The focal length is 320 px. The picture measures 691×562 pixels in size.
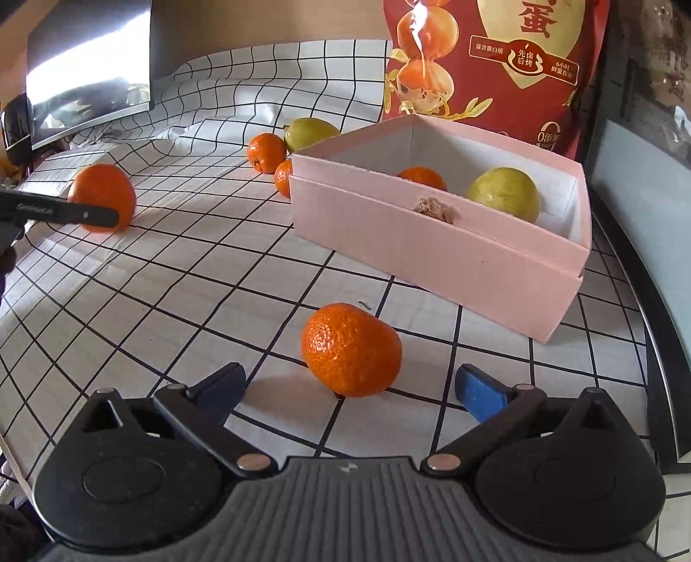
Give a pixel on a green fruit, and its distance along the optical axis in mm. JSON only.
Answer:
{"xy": [310, 132], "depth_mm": 321}

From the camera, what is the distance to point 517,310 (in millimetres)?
171

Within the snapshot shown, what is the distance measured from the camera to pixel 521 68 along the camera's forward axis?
0.234m

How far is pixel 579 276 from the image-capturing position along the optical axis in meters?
0.138

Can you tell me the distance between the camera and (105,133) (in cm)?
53.3

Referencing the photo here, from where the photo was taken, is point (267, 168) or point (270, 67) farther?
point (270, 67)

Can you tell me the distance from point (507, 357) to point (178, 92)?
0.648m

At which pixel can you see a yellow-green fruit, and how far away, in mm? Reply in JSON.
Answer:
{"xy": [505, 194], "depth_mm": 209}

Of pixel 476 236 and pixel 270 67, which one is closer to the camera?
pixel 476 236

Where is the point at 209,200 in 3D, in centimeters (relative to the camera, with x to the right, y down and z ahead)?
(-14.7, -9.6, 30.9)

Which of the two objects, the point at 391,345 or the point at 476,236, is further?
the point at 476,236

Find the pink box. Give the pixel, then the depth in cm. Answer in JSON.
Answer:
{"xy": [432, 242], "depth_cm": 18.1}

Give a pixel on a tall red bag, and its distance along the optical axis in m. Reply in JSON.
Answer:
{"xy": [496, 65], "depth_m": 0.246}

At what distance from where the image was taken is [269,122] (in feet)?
1.365

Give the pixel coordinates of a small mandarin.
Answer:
[423,177]

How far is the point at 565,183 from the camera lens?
0.262 metres

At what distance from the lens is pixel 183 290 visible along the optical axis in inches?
8.13

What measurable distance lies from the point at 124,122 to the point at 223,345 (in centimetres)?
67.2

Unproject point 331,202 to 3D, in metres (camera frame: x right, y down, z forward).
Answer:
(-0.012, -0.060, 0.210)

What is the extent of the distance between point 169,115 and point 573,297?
679mm

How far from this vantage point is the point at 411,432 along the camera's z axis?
0.441 feet

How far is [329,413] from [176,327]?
111mm

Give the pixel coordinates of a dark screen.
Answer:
(87, 73)
